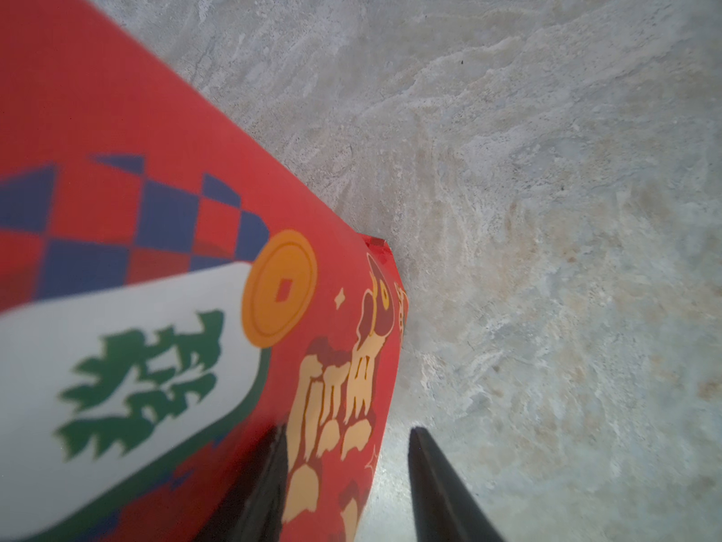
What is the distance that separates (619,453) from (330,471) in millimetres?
228

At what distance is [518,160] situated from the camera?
0.24 meters

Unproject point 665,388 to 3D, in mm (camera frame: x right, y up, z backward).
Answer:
(212, -76, -221)

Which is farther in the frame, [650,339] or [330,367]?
[650,339]

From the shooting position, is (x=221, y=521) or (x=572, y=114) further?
(x=572, y=114)

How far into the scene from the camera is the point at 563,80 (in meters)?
0.24

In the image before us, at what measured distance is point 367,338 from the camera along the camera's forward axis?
0.15 meters

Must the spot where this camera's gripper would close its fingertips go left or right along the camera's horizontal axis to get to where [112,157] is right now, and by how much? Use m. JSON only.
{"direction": "left", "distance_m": 0.033}

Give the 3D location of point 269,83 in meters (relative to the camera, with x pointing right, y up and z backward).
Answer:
(-0.086, 0.162, -0.277)

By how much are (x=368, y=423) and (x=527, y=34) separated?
0.949ft

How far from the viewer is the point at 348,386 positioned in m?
0.13

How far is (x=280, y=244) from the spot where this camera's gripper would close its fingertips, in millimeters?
61

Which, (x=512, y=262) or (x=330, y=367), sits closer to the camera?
(x=330, y=367)

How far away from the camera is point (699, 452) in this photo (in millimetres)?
218

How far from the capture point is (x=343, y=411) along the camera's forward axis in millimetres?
127

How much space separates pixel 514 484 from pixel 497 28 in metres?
0.33

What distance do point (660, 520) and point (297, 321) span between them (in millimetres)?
300

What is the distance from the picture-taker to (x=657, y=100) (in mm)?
227

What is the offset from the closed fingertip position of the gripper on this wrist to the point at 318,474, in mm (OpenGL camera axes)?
(-10, -19, -16)

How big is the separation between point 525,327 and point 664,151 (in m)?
0.15

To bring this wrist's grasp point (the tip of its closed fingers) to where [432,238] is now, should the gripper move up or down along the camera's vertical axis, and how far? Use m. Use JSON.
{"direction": "up", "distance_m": 0.075}

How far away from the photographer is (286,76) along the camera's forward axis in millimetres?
275

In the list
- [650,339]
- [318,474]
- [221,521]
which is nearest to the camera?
[221,521]

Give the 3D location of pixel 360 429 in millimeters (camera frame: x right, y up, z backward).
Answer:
(-1, -71, -146)

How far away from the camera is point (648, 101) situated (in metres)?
0.23

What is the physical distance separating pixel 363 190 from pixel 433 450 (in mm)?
211

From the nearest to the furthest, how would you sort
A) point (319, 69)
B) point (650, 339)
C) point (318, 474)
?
point (318, 474) → point (650, 339) → point (319, 69)
